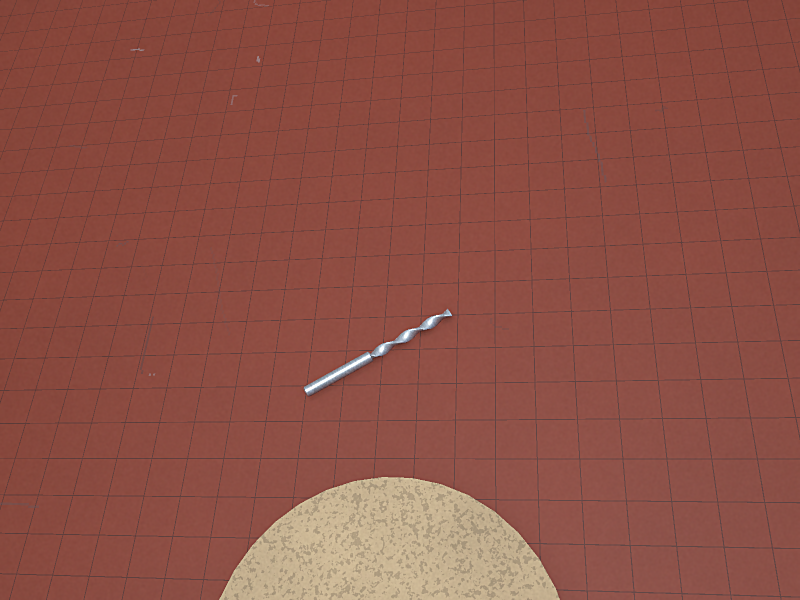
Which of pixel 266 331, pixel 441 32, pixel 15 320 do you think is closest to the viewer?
pixel 266 331

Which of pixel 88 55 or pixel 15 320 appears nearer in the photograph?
pixel 15 320

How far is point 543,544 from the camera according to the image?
215mm

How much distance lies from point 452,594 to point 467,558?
10mm

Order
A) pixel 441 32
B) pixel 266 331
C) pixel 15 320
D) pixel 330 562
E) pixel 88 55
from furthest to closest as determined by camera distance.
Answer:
1. pixel 88 55
2. pixel 441 32
3. pixel 15 320
4. pixel 266 331
5. pixel 330 562

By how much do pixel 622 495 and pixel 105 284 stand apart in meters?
0.190

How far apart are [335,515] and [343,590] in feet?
0.068

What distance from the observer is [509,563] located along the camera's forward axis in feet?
0.690

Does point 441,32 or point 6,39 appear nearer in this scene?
point 441,32

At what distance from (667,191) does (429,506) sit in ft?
0.430

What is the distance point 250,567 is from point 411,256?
0.364 ft

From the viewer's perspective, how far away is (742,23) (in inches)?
11.55

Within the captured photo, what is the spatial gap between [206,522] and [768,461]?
0.528 ft

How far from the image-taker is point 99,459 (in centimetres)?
25.0

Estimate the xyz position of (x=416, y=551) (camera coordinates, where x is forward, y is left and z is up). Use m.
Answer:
(0.216, -0.005, -0.069)

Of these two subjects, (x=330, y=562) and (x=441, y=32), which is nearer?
(x=330, y=562)

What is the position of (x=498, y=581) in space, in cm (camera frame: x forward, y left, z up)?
(20.9, -2.6, -7.4)

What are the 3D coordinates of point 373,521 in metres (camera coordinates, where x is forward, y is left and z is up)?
(0.222, 0.007, -0.062)

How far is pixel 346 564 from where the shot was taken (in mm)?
217

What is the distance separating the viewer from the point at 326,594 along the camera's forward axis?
21.4cm

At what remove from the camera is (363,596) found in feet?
0.697

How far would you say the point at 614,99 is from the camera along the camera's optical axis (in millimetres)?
286

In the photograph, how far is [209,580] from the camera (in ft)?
0.741
